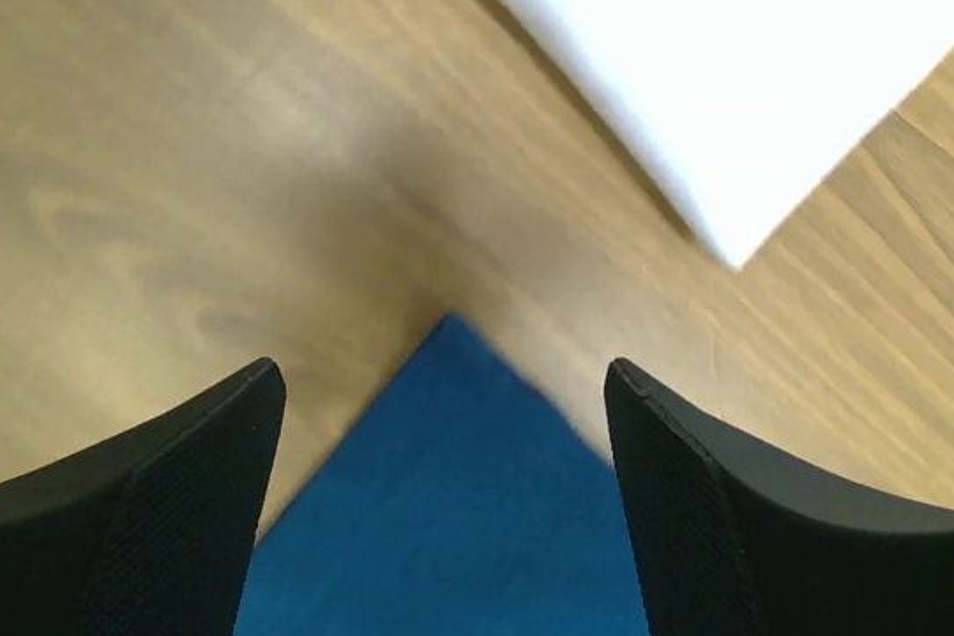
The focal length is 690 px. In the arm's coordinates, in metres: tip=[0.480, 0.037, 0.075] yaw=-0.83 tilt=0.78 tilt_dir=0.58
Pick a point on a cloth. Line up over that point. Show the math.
Cloth: at (741, 11)
Going straight down, the gripper lands at: (419, 337)
Offset right in the image ~ 0.075 m
Offset up in the image ~ 0.083 m
Image right, in the arm's axes = (cos(yaw), sin(yaw)) = (cos(-0.83), sin(-0.83)) = (0.675, -0.738)
Image up, in the arm's axes = (-sin(yaw), cos(yaw)) = (0.738, 0.675)
Move = offset right * image right + offset up * image up = 0.075 * (0.675, -0.738) + 0.083 * (0.738, 0.675) = (0.112, 0.001) m
New position = tip + move = (0.480, 0.037) + (0.112, 0.001) = (0.592, 0.038) m
Length of the move = sqrt(0.112**2 + 0.001**2) = 0.112 m
Lined up to begin with (within 0.02 m)? 0.112 >= 0.02, so no
